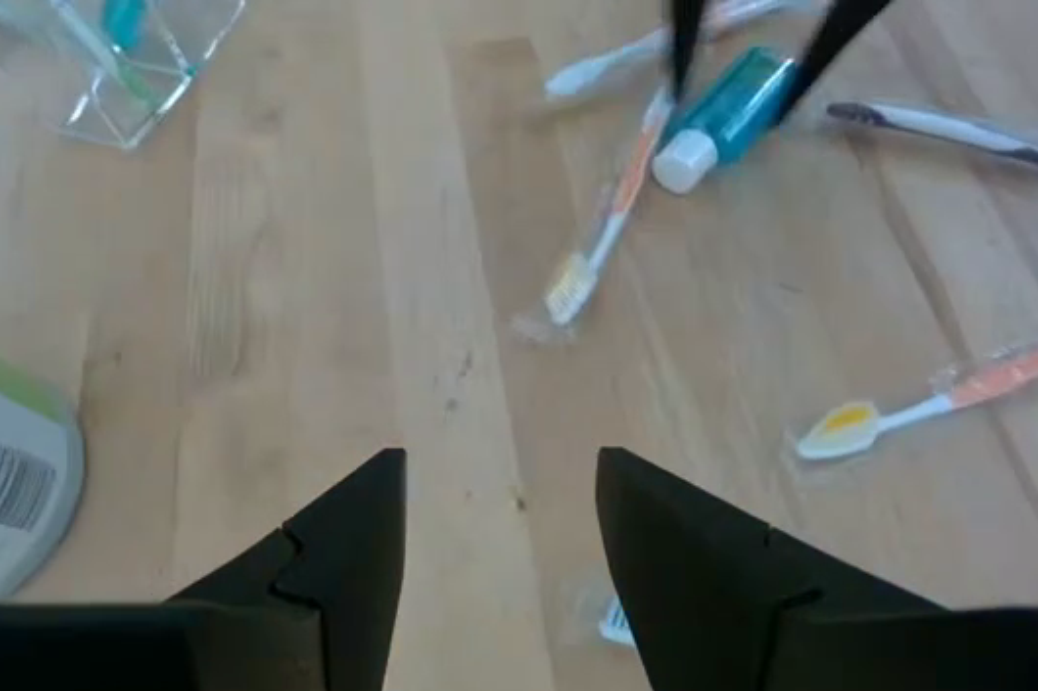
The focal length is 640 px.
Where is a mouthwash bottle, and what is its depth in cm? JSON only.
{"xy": [729, 118], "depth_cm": 29.3}
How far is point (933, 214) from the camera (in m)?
0.288
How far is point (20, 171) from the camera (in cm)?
34.0
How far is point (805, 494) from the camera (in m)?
0.242
